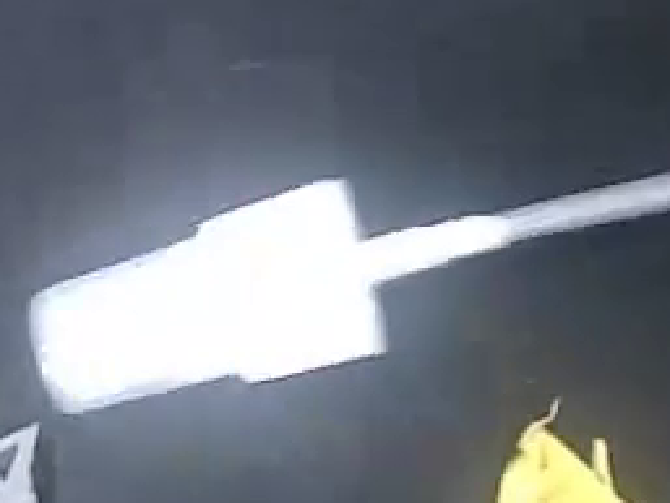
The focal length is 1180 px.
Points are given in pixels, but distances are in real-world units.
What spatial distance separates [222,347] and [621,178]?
2.32 inches

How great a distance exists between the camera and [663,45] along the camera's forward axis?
164 millimetres

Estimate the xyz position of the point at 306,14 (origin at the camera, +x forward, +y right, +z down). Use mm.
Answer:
(160, -4, -32)

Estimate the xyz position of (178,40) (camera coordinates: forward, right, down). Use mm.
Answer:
(159, -21, -28)

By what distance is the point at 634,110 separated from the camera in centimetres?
16.5

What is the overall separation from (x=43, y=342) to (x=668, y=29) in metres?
0.10

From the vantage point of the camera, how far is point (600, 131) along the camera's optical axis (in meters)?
0.17

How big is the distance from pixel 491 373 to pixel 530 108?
0.04 m

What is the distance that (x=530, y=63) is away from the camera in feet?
0.54

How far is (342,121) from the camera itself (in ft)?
0.54

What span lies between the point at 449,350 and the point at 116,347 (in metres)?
0.05

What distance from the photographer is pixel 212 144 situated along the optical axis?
16.2 cm

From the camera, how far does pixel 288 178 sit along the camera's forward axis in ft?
0.54

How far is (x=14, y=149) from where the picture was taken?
16.1cm

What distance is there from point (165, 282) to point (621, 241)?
63 millimetres

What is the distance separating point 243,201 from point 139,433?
38 millimetres

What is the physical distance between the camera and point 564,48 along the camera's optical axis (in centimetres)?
16.3

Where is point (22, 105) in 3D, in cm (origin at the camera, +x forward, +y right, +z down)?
(16.0, -4.3, -2.0)
